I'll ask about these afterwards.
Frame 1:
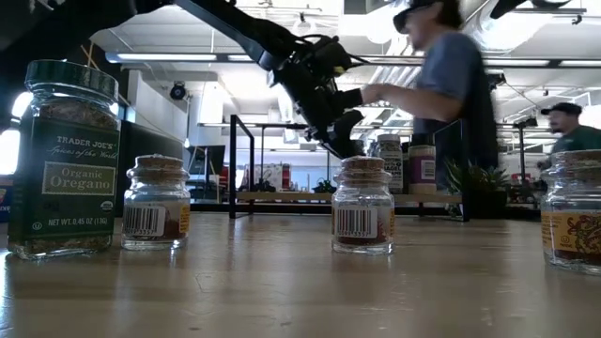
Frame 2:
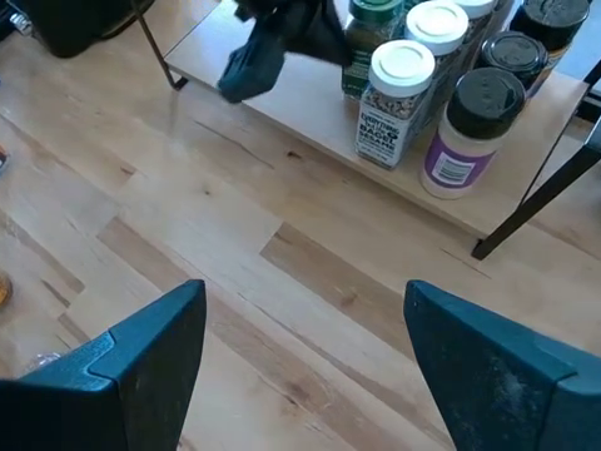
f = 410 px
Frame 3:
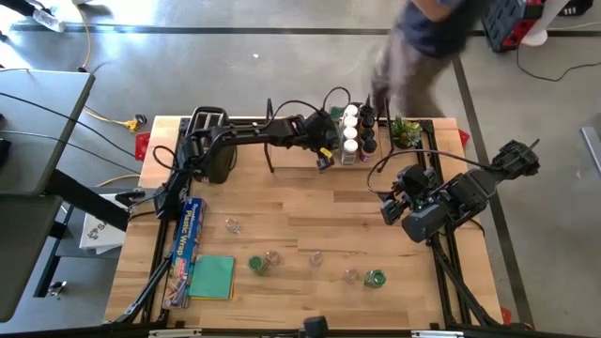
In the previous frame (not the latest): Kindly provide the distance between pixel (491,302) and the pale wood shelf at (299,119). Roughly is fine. 25 cm.
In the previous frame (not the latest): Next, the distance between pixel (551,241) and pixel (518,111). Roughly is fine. 18 cm.
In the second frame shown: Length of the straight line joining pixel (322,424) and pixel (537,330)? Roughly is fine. 20 cm.
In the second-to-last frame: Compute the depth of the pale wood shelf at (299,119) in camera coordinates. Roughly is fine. 41 cm.
